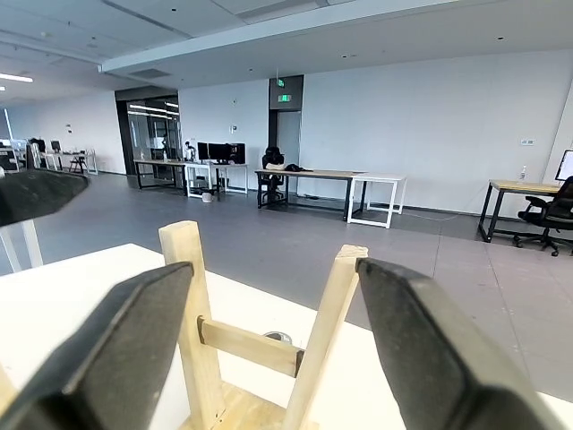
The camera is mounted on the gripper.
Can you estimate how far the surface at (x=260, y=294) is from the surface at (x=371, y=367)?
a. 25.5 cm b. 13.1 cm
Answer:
a
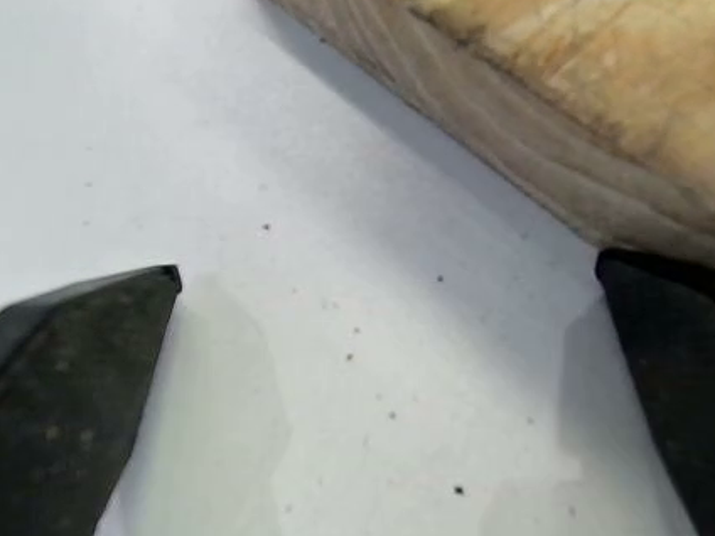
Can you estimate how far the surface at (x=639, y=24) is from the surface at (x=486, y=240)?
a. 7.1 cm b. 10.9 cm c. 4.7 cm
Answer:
c
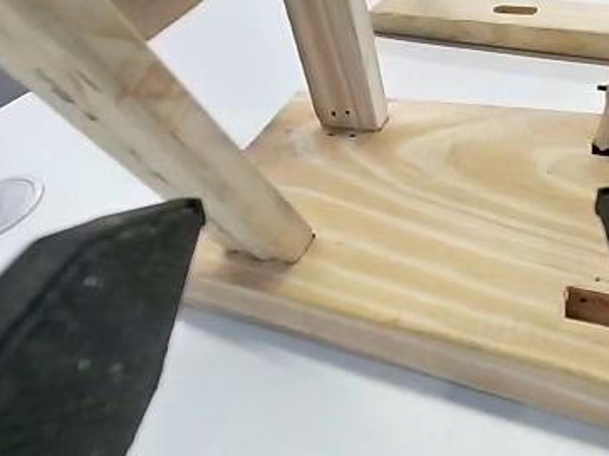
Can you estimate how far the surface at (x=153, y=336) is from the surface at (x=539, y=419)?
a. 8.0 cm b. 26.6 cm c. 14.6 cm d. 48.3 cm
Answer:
c
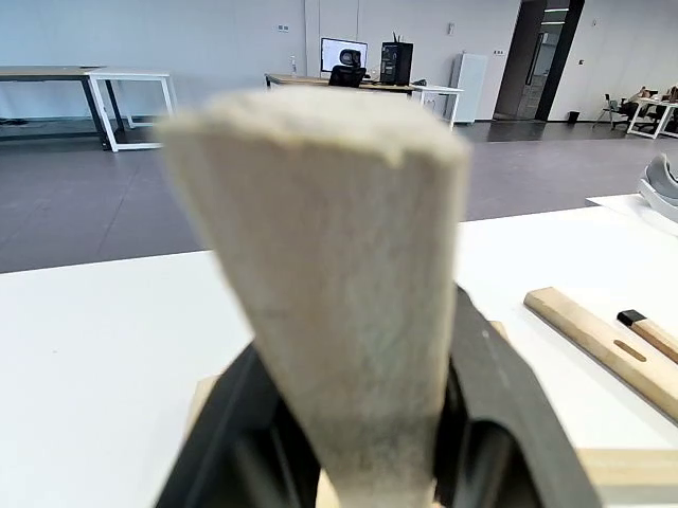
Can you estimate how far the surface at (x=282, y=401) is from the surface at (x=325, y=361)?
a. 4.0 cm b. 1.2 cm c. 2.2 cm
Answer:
b
